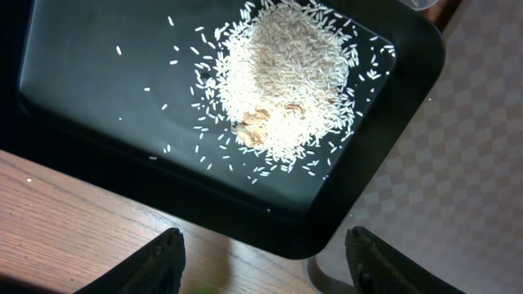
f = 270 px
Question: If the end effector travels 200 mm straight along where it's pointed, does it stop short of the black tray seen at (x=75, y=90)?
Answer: nope

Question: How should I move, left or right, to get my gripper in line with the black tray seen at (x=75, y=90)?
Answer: I'm going with left.

